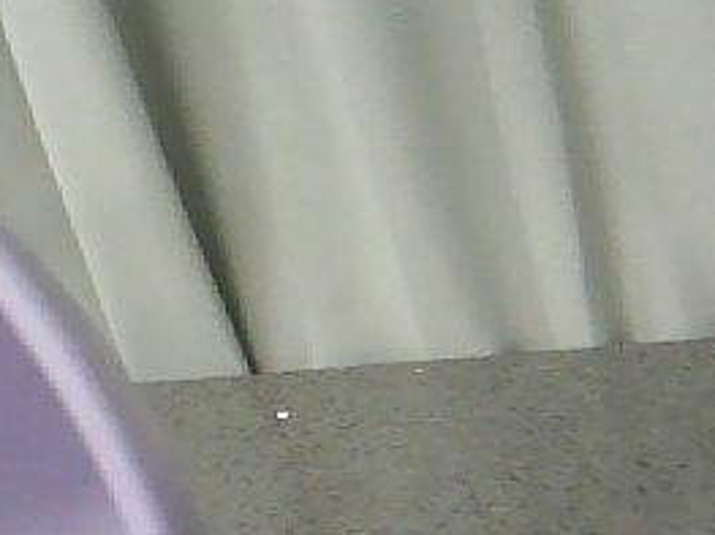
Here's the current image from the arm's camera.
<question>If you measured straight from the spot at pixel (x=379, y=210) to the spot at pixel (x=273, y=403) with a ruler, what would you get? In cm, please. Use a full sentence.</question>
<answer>The spot at pixel (x=273, y=403) lies at a distance from the spot at pixel (x=379, y=210) of about 14.6 cm.</answer>
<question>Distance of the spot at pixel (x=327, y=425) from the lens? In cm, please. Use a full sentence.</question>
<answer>In this image, the depth of the spot at pixel (x=327, y=425) is roughly 83.1 cm.</answer>
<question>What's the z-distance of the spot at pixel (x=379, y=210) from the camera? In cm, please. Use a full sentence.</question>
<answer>The z-distance from the camera to the spot at pixel (x=379, y=210) is 82.6 cm.</answer>
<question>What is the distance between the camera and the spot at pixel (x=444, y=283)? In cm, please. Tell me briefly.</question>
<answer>The spot at pixel (x=444, y=283) sits 84.1 cm from the camera.</answer>
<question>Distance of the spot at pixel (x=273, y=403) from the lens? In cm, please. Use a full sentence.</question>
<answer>In camera coordinates, the spot at pixel (x=273, y=403) has a depth of 86.6 cm.</answer>
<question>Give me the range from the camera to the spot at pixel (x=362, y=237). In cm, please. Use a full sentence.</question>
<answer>In this image, the depth of the spot at pixel (x=362, y=237) is roughly 84.2 cm.</answer>
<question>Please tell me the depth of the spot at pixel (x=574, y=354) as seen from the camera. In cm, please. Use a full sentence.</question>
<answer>The photo places the spot at pixel (x=574, y=354) at a depth of 82.9 cm.</answer>
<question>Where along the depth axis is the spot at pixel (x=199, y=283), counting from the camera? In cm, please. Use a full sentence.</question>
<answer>Seen from the camera, the spot at pixel (x=199, y=283) lies at a depth of 86.6 cm.</answer>
